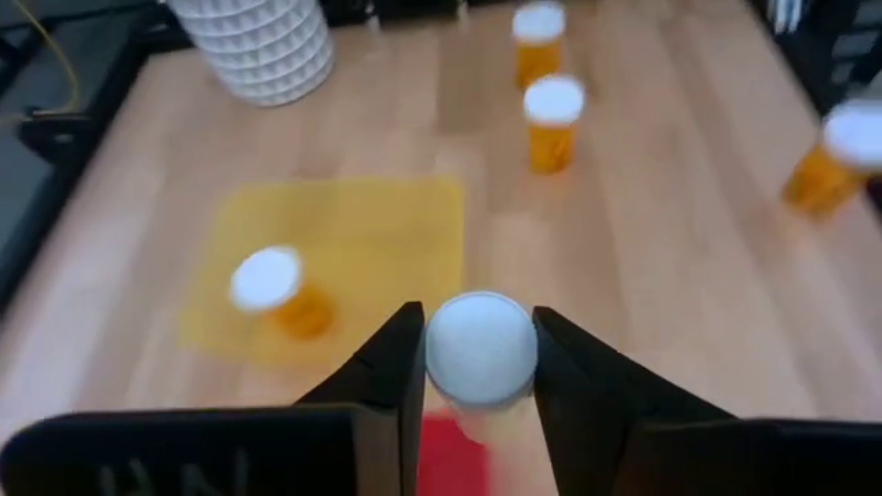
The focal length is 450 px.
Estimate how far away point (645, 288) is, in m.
0.32
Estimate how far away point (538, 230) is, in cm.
36.0
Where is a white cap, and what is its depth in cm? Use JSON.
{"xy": [483, 353], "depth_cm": 10.2}
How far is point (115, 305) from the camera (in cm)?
38.1
